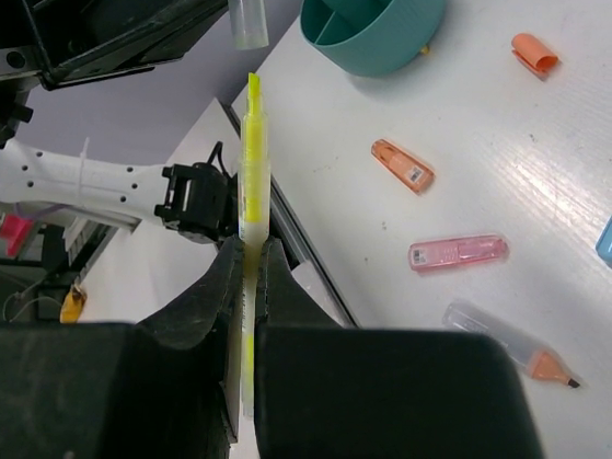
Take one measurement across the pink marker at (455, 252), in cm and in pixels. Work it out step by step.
Actual size: about 8.5 cm
Endpoints: (408, 259), (506, 245)
Apparent size = sqrt((506 - 408)^2 + (259 - 245)^2) = 99 px
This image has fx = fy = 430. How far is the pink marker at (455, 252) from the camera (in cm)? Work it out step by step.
Distance from the camera = focal length * actual size / apparent size = 430 * 8.5 / 99 = 36.9 cm
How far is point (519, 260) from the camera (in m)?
0.353
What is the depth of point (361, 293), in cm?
45.2
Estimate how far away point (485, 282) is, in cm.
36.6
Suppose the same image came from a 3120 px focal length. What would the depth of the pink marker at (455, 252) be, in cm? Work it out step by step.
Distance from the camera = focal length * actual size / apparent size = 3120 * 8.5 / 99 = 267.9 cm
